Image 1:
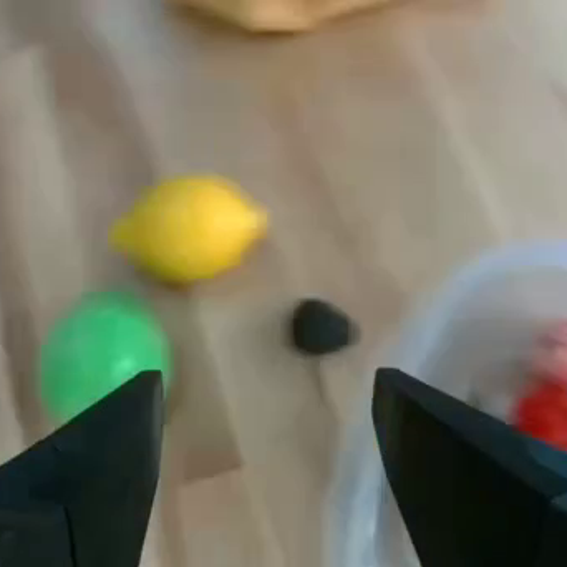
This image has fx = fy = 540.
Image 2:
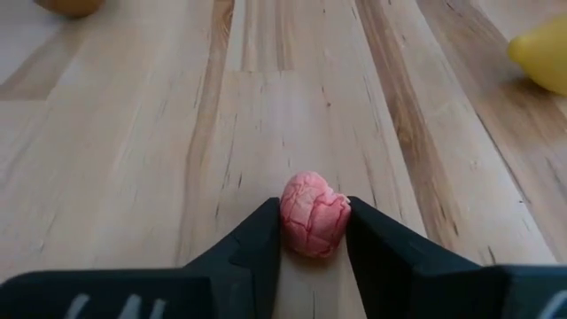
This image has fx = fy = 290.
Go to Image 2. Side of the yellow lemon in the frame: right.
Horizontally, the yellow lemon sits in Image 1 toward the left.
